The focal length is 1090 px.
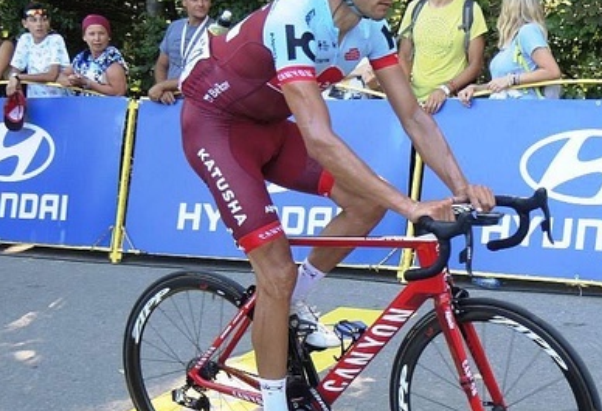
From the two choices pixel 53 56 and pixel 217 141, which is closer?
pixel 217 141

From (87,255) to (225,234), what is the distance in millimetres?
1396

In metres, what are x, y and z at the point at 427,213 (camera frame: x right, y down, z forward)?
(0.38, 0.02, 3.25)

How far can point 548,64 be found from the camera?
7.19 meters

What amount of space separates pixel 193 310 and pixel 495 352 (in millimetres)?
1271

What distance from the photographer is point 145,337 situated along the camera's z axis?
4.45 metres

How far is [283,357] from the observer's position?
3884 mm

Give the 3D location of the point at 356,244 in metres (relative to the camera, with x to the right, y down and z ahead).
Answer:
(0.19, 0.14, 3.83)

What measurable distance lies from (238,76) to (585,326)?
3042 mm

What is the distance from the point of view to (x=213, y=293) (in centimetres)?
424

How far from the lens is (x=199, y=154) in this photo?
4.05 m

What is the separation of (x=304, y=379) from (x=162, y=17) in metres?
8.74

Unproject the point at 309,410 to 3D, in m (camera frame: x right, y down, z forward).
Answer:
(0.03, 0.73, 3.94)

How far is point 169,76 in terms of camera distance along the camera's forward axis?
920 centimetres

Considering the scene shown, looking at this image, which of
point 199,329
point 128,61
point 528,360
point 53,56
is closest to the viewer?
point 528,360

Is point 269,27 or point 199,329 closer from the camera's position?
point 269,27

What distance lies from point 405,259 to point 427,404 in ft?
11.5

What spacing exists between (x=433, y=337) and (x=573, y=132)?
11.5ft

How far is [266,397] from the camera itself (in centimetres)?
389

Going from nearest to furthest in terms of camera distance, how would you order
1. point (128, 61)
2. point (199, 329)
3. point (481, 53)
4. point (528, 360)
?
point (528, 360), point (199, 329), point (481, 53), point (128, 61)

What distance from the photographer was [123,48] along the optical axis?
48.5 ft

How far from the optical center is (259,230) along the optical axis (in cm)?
383

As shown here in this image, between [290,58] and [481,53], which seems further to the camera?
[481,53]
